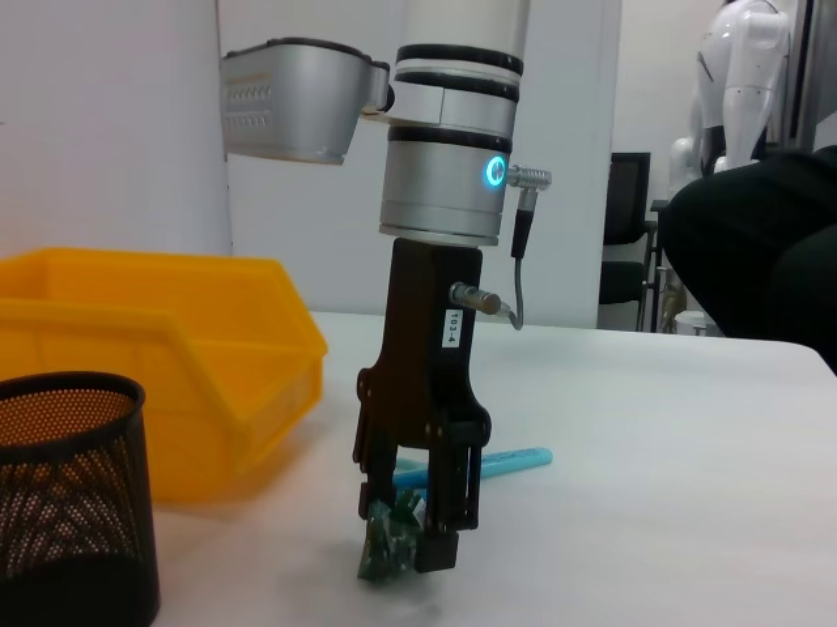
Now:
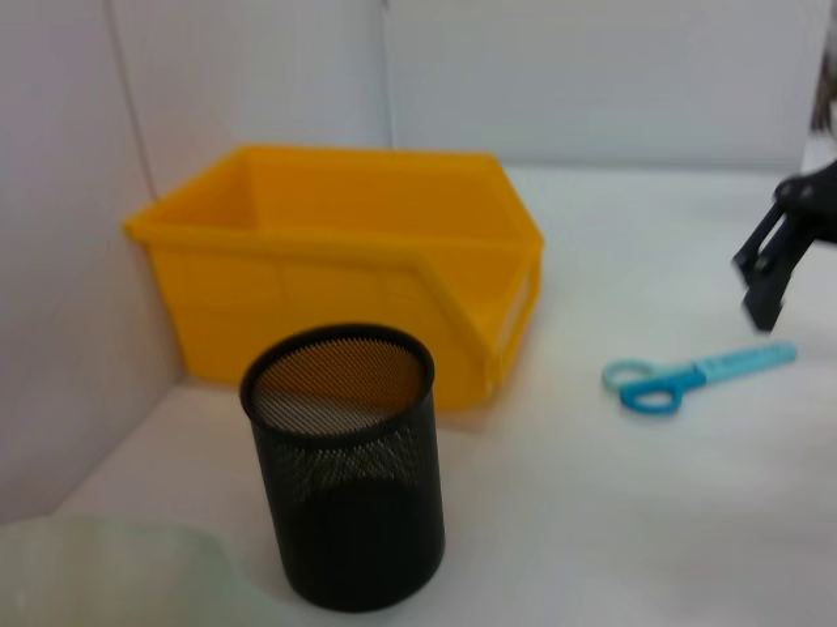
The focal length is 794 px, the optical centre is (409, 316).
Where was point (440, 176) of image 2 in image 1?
[230, 281]
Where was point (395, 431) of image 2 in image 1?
[81, 452]
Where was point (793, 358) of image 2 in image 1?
[549, 463]
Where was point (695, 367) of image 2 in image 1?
hidden
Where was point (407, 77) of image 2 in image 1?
[248, 230]
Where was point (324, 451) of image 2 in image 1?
out of view
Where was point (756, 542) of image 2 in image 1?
[473, 610]
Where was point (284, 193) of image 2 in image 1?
[80, 296]
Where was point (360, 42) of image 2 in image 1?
[200, 190]
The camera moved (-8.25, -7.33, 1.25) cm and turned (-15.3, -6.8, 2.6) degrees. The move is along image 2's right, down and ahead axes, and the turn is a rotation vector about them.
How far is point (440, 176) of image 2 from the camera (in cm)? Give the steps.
Same point in image 1: (230, 281)
Lens distortion: small
Corrected for the turn = (230, 281) rotated by (15.3, 6.8, -2.6) degrees = (315, 70)
Shift in x = 315 − 440 = -125 px
Pixels from centre = 315 − 409 = -94 px
Depth = (focal length × move right − pixels from centre × move ahead) ÷ shift = (794 × (-8.25) − (-94) × 1.25) ÷ (-125) = (-6550.5 − (-117.5)) ÷ (-125) = -6433 ÷ (-125) = 51.5 cm
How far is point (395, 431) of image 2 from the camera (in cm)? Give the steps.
Same point in image 1: (81, 452)
Lens distortion: small
Corrected for the turn = (81, 452) rotated by (15.3, 6.8, -2.6) degrees = (191, 249)
Shift in x = 191 − 395 = -204 px
Pixels from centre = 191 − 409 = -218 px
Depth = (focal length × move right − pixels from centre × move ahead) ÷ shift = (794 × (-8.25) − (-218) × 1.25) ÷ (-204) = (-6550.5 − (-272.5)) ÷ (-204) = -6278 ÷ (-204) = 30.8 cm
